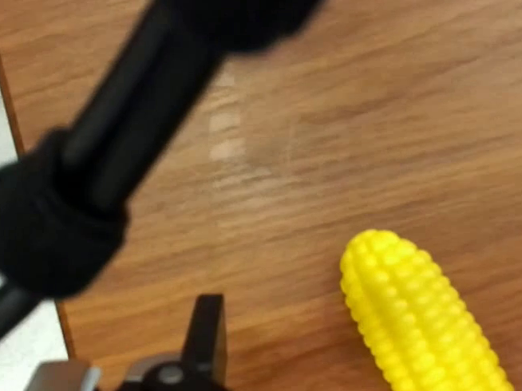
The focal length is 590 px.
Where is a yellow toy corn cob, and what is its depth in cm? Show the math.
Pixel: (432, 341)
Edges: (383, 377), (474, 319)
Span in the image = √((474 - 383)² + (377 - 319)²) = 108 px
Real span ≈ 3.0 cm
Depth = focal length · real span / span in the image = 590 · 3.0 / 108 = 16.4 cm
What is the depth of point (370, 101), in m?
0.195
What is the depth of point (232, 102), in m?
0.197
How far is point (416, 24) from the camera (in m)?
0.196
